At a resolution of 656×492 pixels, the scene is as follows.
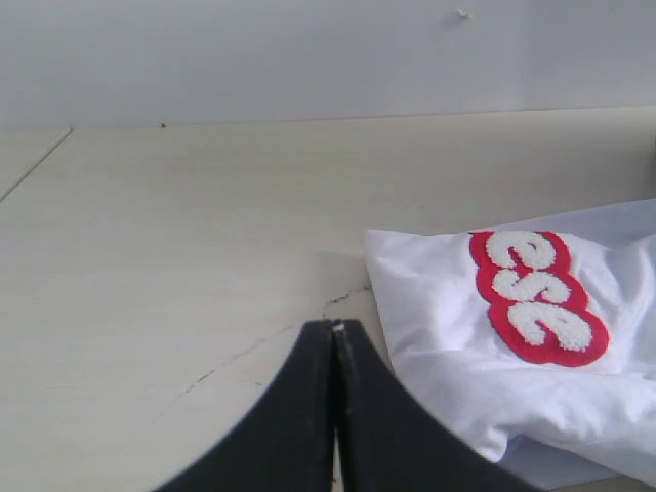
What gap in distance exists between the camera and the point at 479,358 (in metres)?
0.28

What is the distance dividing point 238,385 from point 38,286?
212mm

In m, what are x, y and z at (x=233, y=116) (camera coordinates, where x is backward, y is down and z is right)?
(-0.685, -0.145, -0.126)

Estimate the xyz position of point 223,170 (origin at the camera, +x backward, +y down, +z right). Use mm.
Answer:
(-579, -60, -117)

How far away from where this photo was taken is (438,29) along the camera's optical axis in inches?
24.15

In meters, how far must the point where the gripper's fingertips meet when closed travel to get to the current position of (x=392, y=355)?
0.20

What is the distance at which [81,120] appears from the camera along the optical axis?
0.70m

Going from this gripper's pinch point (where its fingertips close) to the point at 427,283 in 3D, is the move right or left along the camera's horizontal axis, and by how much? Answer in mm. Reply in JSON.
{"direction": "right", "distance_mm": 66}

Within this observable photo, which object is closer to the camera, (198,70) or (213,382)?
(213,382)

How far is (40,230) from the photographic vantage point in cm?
49.4

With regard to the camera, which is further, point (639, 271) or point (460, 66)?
point (460, 66)

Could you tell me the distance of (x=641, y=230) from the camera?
42.7 cm

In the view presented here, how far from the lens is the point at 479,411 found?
255mm

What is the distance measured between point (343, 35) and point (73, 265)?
402 millimetres

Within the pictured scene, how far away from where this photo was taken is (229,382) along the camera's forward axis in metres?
0.33

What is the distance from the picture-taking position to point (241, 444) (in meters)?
0.07

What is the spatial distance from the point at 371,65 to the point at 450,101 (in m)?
0.12

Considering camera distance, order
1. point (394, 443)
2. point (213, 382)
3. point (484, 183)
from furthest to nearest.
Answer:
point (484, 183) > point (213, 382) > point (394, 443)

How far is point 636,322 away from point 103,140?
0.62m

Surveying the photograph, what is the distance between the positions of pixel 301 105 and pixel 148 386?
17.36 inches

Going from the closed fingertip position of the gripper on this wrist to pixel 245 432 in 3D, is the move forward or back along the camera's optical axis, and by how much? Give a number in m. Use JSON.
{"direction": "back", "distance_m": 0.047}

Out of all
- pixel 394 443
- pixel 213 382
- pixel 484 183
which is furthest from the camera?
pixel 484 183

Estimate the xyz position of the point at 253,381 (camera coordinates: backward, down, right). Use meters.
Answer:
(-0.328, 0.103, -0.047)

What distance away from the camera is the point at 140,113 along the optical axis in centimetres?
68.6

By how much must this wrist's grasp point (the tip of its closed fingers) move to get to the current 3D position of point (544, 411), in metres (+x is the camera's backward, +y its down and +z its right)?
(-0.127, 0.059, 0.104)

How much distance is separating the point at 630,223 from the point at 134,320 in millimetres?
415
